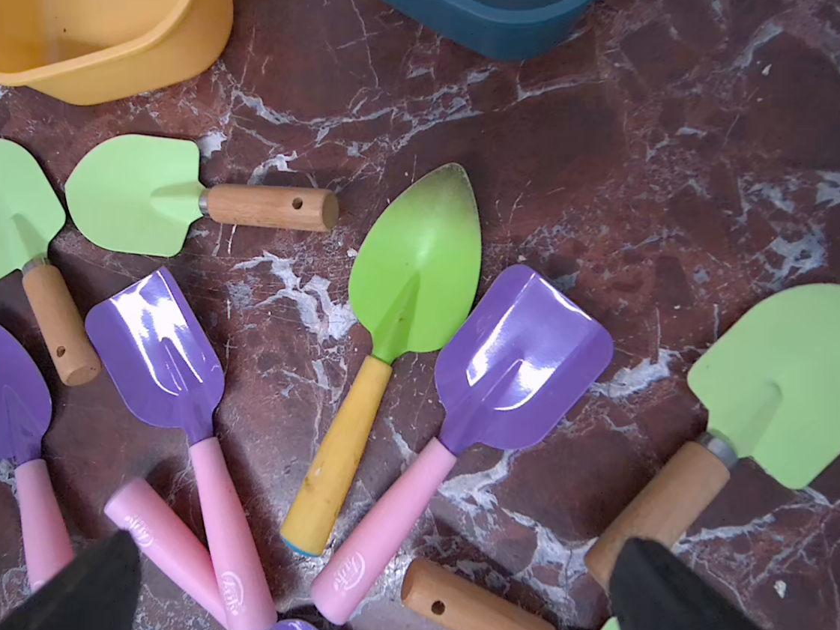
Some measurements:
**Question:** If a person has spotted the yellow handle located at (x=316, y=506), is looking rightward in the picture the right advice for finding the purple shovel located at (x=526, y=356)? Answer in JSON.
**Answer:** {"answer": "yes"}

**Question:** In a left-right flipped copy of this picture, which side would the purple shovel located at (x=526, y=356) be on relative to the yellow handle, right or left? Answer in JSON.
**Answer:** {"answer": "left"}

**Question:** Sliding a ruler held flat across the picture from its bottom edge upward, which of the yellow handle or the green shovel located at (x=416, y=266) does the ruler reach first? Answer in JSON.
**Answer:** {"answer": "the yellow handle"}

